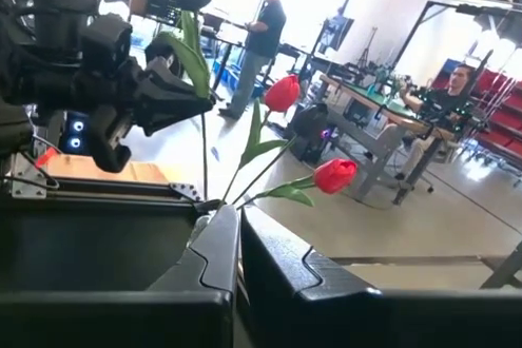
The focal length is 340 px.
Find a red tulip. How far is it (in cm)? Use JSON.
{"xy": [335, 173], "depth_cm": 36.5}
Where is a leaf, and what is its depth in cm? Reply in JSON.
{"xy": [188, 57], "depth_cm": 35.0}
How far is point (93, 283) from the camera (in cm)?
47.6
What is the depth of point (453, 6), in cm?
341.1
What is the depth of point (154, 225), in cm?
63.1
